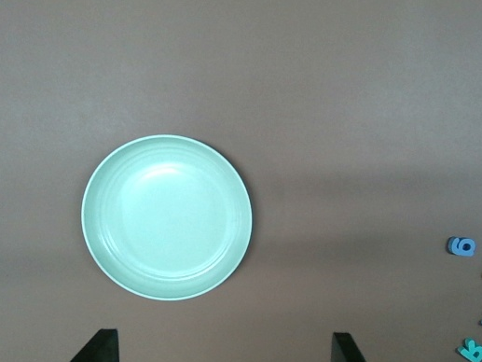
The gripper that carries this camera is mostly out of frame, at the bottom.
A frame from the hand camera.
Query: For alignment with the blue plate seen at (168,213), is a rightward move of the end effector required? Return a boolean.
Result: False
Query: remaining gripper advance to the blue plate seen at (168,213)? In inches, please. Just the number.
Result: 11.3
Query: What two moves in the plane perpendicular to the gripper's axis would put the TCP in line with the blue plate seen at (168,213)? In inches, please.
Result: 3.5 left and 1.5 up
